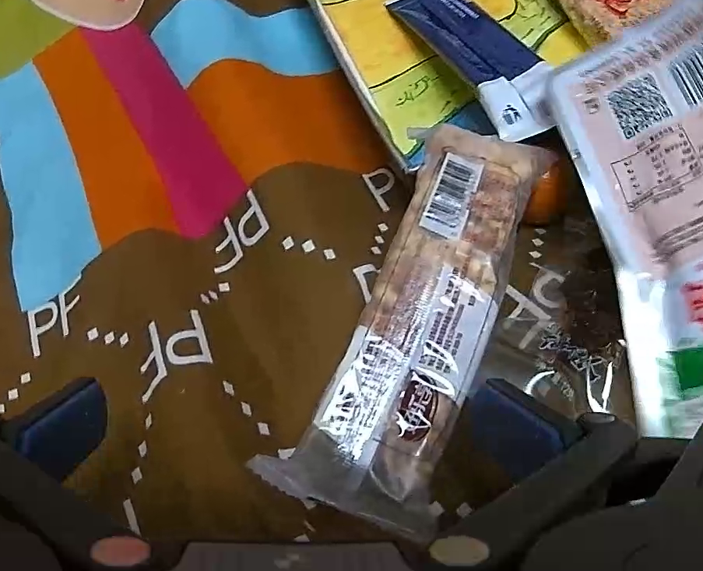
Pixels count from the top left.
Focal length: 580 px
### Find the real distance, not the image one, between the surface at (x=665, y=301) and the surface at (x=362, y=505). A rough figure will do.
approx. 11 centimetres

### depth of the surface at (x=58, y=210) relative to the surface at (x=311, y=322), how much more
A rough figure will do.
approx. 5 centimetres

### nearer the camera? the surface at (x=644, y=363) or the dark blue sachet
(Use absent if it's out of view.)
the surface at (x=644, y=363)

